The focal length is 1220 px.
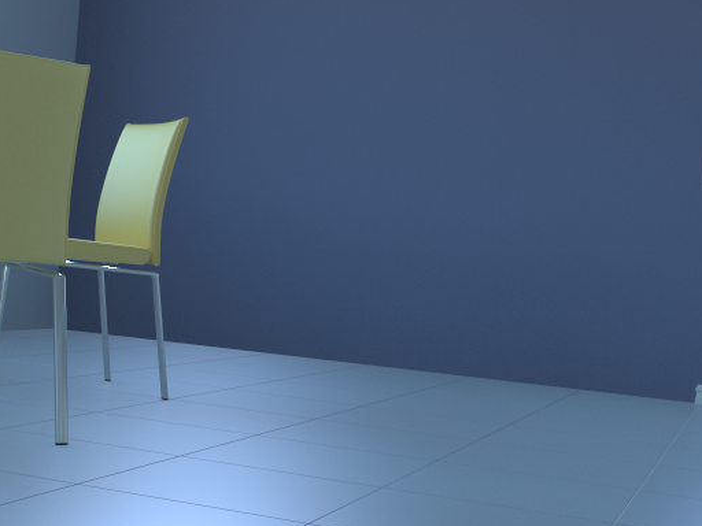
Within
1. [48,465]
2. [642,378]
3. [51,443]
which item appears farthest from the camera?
[642,378]

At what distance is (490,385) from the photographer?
409 cm

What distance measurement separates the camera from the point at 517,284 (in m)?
4.31

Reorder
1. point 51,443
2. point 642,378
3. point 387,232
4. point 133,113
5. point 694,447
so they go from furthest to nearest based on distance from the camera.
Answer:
point 133,113
point 387,232
point 642,378
point 694,447
point 51,443

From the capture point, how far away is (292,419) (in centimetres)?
283

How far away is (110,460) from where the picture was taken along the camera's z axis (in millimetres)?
2101

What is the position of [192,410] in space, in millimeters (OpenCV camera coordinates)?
(-373, 347, 2842)

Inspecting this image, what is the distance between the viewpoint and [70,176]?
88.1 inches

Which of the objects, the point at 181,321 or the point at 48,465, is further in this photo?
the point at 181,321

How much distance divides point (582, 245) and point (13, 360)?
1.95 m

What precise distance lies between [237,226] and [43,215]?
8.11 feet

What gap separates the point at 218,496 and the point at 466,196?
264 centimetres

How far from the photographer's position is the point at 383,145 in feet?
14.7

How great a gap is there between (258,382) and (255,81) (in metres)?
1.52

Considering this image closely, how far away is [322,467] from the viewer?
223 centimetres

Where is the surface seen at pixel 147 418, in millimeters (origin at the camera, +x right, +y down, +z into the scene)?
(-447, 342, 2644)

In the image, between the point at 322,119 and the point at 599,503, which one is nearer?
the point at 599,503

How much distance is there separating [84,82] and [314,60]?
2446 mm

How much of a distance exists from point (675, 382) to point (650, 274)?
0.37 meters

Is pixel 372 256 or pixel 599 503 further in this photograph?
pixel 372 256

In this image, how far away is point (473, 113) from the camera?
4.38m

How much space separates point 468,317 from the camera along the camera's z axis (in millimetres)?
4367

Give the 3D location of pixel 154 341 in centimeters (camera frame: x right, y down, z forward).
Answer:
(-77, 31, 469)
